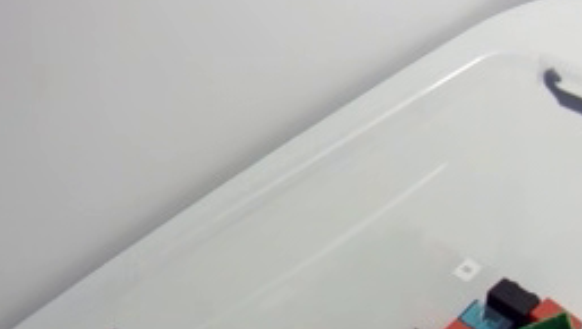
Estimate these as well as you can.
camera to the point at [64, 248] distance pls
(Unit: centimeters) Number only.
47.0
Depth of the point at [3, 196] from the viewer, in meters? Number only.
0.417
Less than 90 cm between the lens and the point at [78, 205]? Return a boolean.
True
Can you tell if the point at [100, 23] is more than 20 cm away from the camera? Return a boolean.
True
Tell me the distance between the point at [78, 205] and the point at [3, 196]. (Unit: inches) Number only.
3.0
